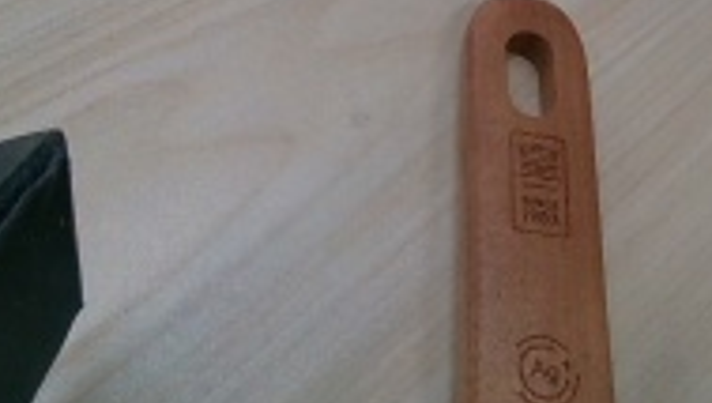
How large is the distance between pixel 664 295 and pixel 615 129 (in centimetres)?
3.5

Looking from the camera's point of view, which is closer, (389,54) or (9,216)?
(9,216)

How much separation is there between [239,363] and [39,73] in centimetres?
6.4

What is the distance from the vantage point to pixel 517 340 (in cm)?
13.7

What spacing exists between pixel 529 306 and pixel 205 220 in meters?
0.057

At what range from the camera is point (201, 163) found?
0.483 feet

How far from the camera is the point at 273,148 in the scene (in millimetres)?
151

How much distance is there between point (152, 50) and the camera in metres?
0.154

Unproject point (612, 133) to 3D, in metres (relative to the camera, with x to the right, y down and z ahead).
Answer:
(0.052, -0.014, 0.169)

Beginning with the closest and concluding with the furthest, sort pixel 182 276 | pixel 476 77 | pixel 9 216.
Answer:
1. pixel 9 216
2. pixel 182 276
3. pixel 476 77

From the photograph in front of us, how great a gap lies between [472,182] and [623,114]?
0.044 metres

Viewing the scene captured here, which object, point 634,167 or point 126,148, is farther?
point 634,167

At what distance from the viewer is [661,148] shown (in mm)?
170

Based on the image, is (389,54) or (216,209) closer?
(216,209)

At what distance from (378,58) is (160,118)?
0.046 meters

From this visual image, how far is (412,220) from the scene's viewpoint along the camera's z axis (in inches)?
5.97

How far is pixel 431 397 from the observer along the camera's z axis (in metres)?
0.139

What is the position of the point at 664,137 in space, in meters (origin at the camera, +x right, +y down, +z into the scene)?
(0.064, -0.014, 0.171)

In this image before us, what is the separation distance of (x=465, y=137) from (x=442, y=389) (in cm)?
4.7

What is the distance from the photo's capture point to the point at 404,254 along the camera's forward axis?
14.8 centimetres

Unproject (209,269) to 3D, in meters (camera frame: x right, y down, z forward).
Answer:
(-0.025, 0.011, 0.140)

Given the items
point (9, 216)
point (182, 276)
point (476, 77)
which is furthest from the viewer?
point (476, 77)

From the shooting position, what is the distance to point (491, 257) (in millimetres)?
142
